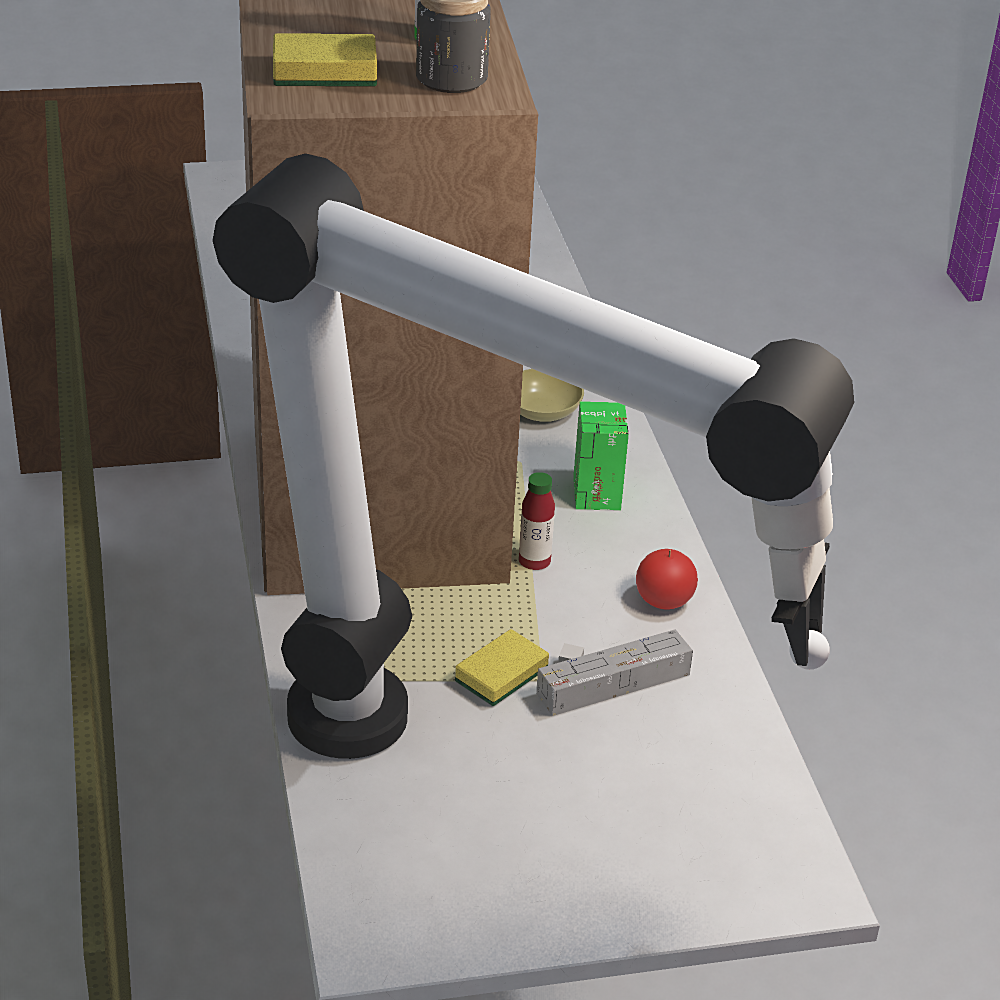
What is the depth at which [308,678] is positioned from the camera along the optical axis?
2.225 metres

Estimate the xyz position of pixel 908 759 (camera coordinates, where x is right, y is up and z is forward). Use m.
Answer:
(0.730, -0.464, 3.525)

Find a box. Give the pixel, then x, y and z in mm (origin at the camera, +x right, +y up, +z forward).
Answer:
(613, 672), at (135, -205, 2349)

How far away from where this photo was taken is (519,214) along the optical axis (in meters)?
2.218

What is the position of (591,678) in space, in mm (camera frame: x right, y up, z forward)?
(108, -212, 2339)

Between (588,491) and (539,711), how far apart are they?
0.411m

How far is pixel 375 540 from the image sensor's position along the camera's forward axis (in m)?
2.468

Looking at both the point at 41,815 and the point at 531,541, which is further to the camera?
the point at 41,815

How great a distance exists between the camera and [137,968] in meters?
3.072

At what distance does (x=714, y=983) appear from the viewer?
3.099 meters

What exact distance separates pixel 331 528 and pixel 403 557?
0.382 meters

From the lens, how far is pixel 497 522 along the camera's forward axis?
8.125 feet

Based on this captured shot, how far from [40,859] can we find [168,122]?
137.7 centimetres

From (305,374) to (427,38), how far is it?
0.417 m

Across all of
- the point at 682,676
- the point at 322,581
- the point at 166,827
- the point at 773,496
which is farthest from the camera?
the point at 166,827

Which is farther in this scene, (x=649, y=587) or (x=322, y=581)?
(x=649, y=587)

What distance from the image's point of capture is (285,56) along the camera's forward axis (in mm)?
2167

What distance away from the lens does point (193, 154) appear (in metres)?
3.738
